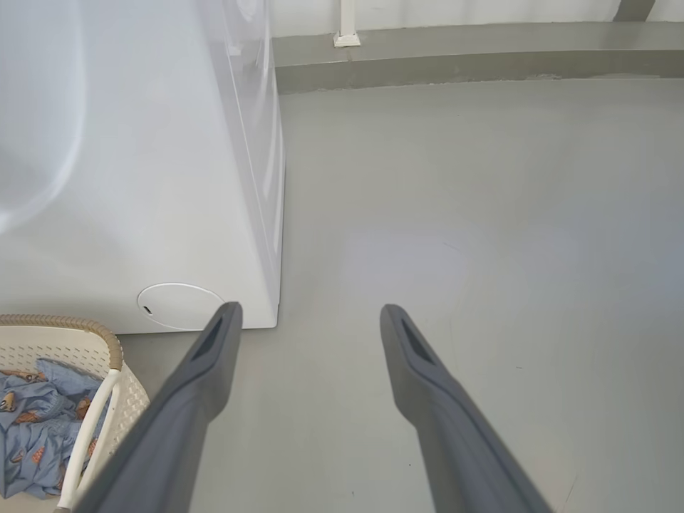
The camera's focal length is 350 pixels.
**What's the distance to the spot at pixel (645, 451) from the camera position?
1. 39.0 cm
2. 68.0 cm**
1. 39.0 cm

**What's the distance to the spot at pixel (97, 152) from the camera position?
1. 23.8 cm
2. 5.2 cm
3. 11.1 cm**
1. 23.8 cm

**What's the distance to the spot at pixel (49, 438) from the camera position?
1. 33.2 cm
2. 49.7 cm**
1. 33.2 cm

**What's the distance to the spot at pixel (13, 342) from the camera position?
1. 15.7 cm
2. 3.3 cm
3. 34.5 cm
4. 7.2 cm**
3. 34.5 cm

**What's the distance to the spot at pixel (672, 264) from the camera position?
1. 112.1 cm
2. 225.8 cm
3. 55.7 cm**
3. 55.7 cm

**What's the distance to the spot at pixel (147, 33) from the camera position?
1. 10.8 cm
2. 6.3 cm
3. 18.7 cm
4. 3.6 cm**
3. 18.7 cm

